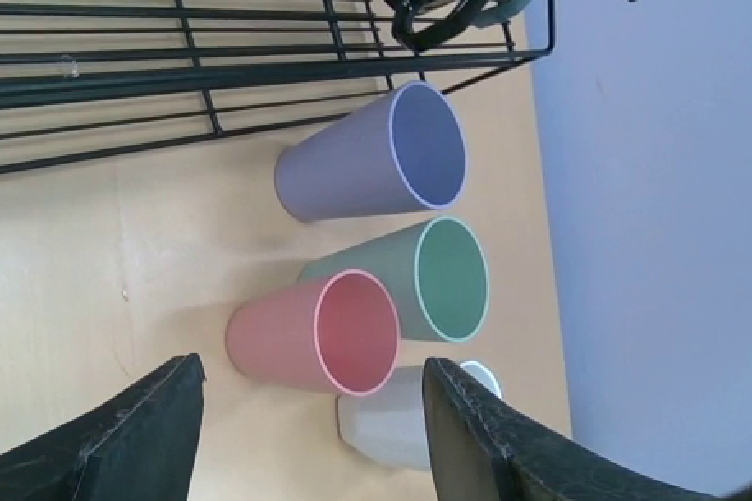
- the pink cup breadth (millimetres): 71
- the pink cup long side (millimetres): 115
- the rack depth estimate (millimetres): 426
